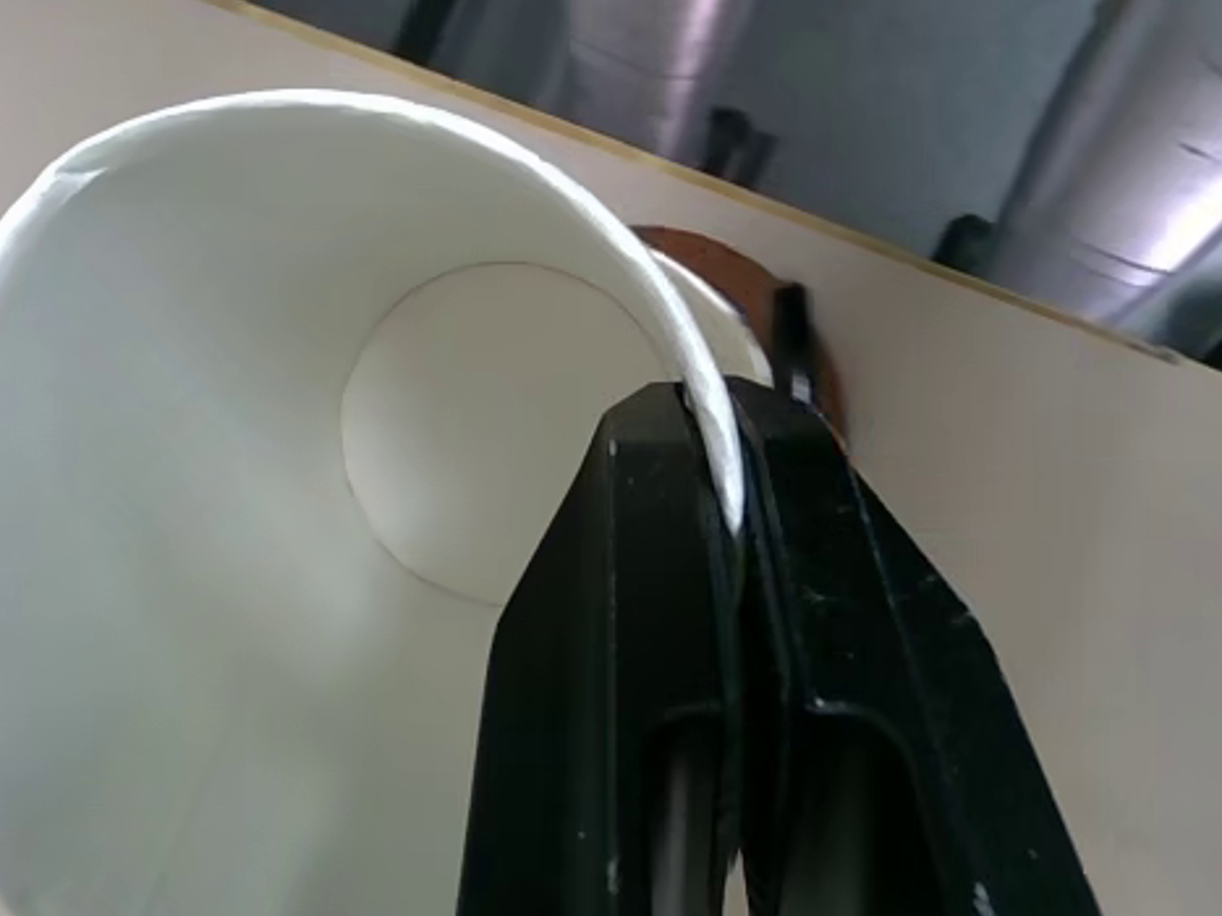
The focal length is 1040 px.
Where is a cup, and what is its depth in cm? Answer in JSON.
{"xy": [270, 380], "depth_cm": 14.0}
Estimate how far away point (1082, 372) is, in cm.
25.0
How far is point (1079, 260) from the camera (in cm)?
47.3
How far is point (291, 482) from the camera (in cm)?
14.7
